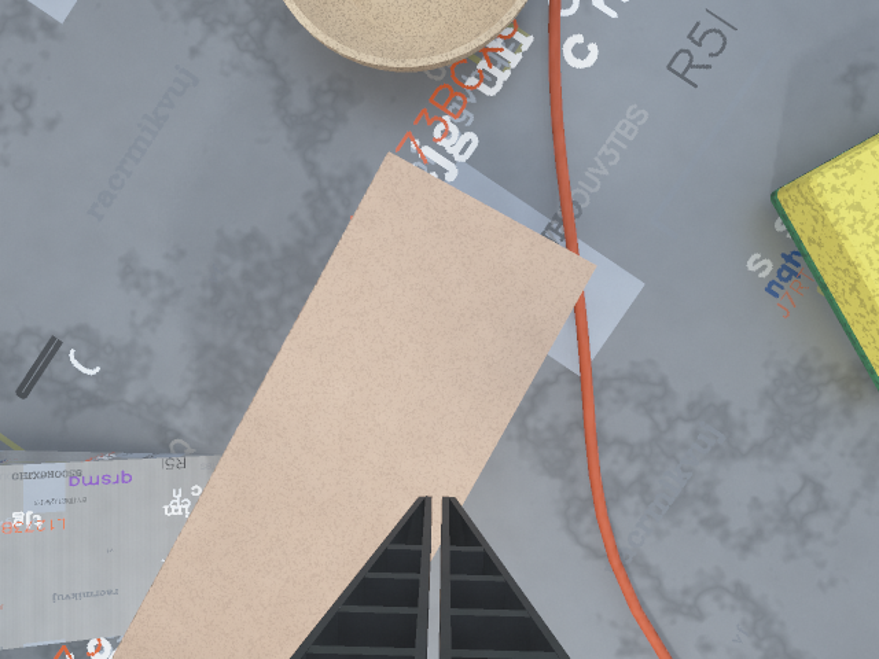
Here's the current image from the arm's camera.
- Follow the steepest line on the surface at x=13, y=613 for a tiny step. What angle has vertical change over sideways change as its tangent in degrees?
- 20°
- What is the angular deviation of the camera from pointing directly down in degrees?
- 3°
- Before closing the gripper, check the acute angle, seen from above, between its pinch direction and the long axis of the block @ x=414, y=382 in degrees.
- 62°
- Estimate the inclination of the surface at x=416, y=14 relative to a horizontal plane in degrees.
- 0°
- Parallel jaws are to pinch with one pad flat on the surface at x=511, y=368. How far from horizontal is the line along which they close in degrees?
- 90°
